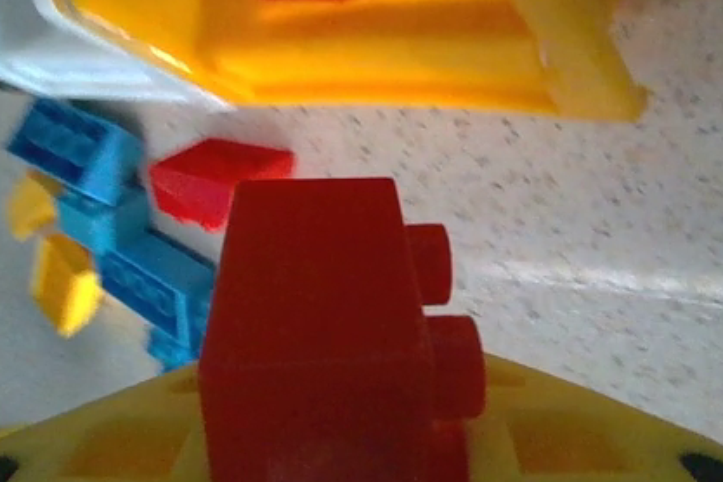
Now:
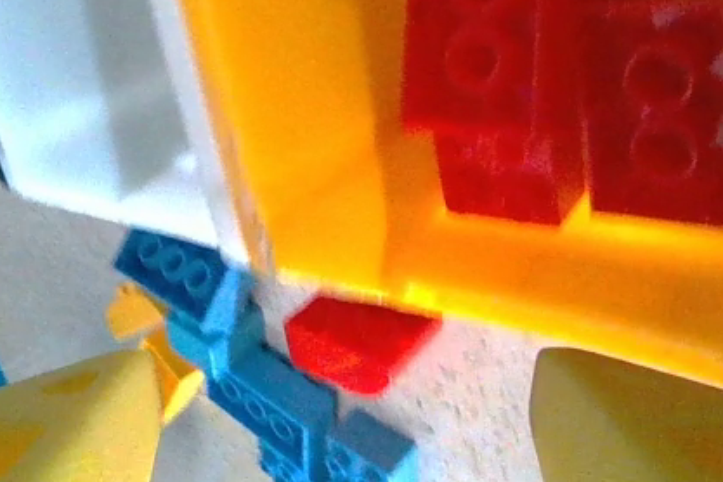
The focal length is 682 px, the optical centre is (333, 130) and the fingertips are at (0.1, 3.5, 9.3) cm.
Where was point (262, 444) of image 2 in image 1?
[149, 327]
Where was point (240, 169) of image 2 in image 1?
out of view
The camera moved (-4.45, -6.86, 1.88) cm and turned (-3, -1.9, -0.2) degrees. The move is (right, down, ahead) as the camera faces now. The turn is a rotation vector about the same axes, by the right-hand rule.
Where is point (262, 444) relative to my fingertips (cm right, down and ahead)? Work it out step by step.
Same point in image 1: (149, 327)
Lens distortion: small
Without the rotation = (149, 327) rotated by (3, 1.9, 0.2) degrees = (175, 287)
Parallax in y = 287 − 444 = -157 px
Pixels from centre = 287 − 130 = 157 px
Depth = (focal length × move down − pixels from centre × move ahead) ÷ parallax = (682 × (-6.86) − 157 × 1.88) ÷ (-157) = (-4678.52 − 295.16) ÷ (-157) = -4973.68 ÷ (-157) = 31.7 cm
Right of the camera ≈ -3.3 cm
Down from the camera ≈ 14.8 cm
From the fingertips = (right, down, depth) − fingertips = (-3.3, 14.8, 31.7) − (0.1, 3.5, 9.3) = (-3.4, 11.3, 22.4) cm
If I closed now, would that point be between the fingertips? no
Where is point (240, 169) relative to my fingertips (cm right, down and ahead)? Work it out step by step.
Same point in image 1: out of view, so can't triangulate
Estimated depth ≈ 13.7 cm
Right of the camera = (x − centre x) × depth ÷ focal length = (240 − 333) × 13.7 ÷ 682 = -1.9 cm
Down from the camera = (y − centre y) × depth ÷ focal length = (169 − 130) × 13.7 ÷ 682 = 0.8 cm
From the fingertips = (right, down, depth) − fingertips = (-1.9, 0.8, 13.7) − (0.1, 3.5, 9.3) = (-2.0, -2.7, 4.4) cm
If I closed now, would that point be between the fingertips? no
